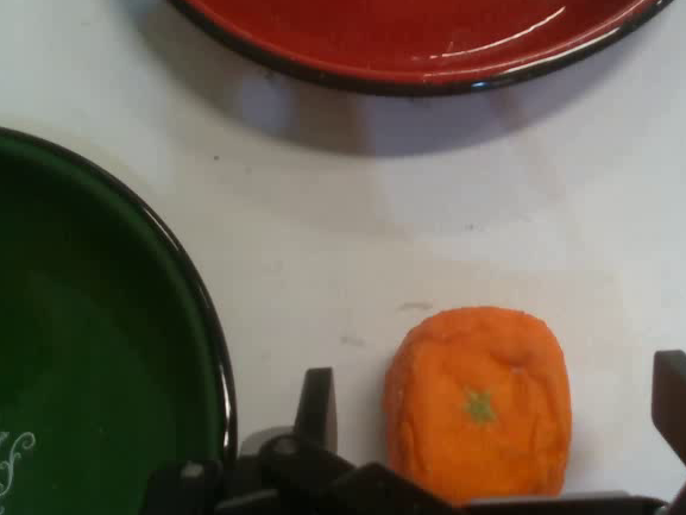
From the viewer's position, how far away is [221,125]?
0.279 metres

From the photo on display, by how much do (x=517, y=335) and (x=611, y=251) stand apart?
3.12 inches

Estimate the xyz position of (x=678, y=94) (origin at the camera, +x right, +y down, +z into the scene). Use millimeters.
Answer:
(127, -62, 273)

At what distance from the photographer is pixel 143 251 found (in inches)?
9.24

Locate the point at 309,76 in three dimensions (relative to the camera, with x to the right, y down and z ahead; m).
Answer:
(-0.011, -0.062, 0.245)

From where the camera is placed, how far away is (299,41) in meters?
0.281

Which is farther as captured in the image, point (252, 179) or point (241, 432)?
point (252, 179)

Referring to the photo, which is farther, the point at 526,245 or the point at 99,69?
the point at 99,69

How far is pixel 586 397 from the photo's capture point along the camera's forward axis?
0.239m

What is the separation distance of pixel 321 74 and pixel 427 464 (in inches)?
5.20

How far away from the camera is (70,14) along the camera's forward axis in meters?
0.298

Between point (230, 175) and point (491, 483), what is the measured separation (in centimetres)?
14.9

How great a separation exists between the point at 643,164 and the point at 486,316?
10.8 centimetres

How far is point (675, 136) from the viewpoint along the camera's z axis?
10.53 inches

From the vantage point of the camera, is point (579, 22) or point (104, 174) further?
point (579, 22)

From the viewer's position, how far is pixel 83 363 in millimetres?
250

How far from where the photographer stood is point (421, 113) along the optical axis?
27.6 cm

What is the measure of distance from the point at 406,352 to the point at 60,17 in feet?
0.674

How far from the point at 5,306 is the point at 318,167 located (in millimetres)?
122

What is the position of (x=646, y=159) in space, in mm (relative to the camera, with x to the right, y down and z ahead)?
(112, -36, 265)

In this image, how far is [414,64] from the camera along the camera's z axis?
0.277m
